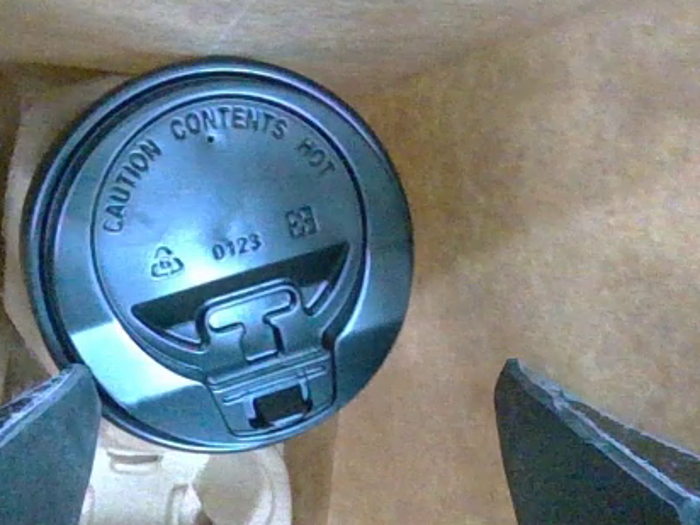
Order pixel x=685, y=496 and pixel x=564, y=517 by distance to the camera: which is closest? Reply in plain English.
Answer: Of pixel x=564, y=517 and pixel x=685, y=496, the one nearer the lens is pixel x=685, y=496.
What is the distance between the camera and pixel x=56, y=378? Reply in plain English.
Answer: In this image, the depth of pixel x=56, y=378 is roughly 12.8 centimetres.
Which of pixel x=513, y=445 or pixel x=629, y=434 is the shorter distance from the camera? Reply in plain English.
Answer: For pixel x=513, y=445 versus pixel x=629, y=434, closer to the camera is pixel x=629, y=434.
Next, the distance between pixel x=513, y=445 and pixel x=225, y=152. Reply in plain English.
Answer: The vector from pixel x=513, y=445 to pixel x=225, y=152 has a length of 7.9 centimetres.
How far is pixel x=73, y=191 from where the picture was taken? Reply in plain English.
Answer: Looking through the camera, pixel x=73, y=191 is about 13.6 centimetres away.
Estimate the camera's range to pixel x=225, y=152. Reply in plain English.
Answer: The distance between the lens and pixel x=225, y=152 is 14.7 centimetres.
